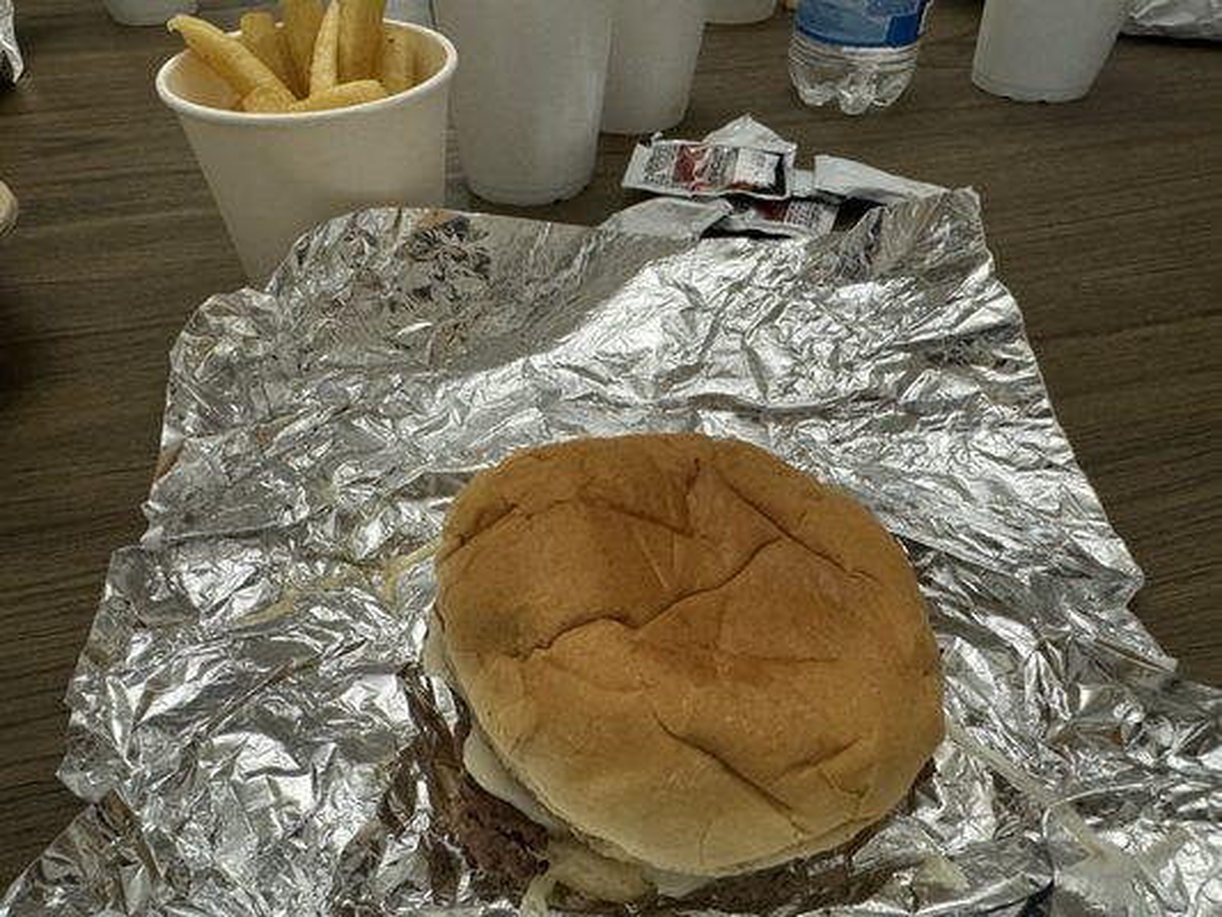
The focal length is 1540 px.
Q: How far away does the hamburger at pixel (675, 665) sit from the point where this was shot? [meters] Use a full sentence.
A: The z-distance from the camera to the hamburger at pixel (675, 665) is 0.36 meters.
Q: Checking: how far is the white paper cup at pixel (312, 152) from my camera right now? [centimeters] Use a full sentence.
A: The white paper cup at pixel (312, 152) has a depth from the camera of 46 centimeters.
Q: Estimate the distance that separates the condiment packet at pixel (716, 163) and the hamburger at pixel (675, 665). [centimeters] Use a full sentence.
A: The straight-line distance between the condiment packet at pixel (716, 163) and the hamburger at pixel (675, 665) is 26 centimeters.
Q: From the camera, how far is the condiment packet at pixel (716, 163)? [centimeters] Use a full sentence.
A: From the lens, the condiment packet at pixel (716, 163) is about 56 centimeters away.
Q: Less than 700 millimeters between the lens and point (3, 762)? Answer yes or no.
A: Yes.
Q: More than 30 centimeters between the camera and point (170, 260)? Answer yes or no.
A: Yes.
